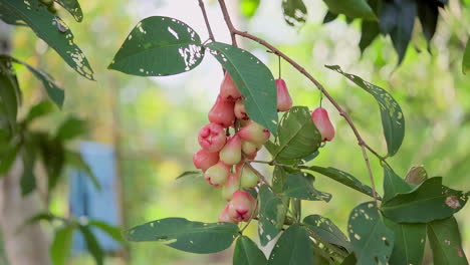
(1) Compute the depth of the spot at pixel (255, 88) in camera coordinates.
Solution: 117 cm.
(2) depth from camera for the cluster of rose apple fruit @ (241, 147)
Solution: 125 cm.
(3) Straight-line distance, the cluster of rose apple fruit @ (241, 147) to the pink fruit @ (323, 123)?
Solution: 12 cm.
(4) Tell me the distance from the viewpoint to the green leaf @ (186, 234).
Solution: 117 cm.
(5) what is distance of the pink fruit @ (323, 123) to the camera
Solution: 128 cm.
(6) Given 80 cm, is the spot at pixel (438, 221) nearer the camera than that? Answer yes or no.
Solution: No.
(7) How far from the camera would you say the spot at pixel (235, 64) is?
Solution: 118 cm.
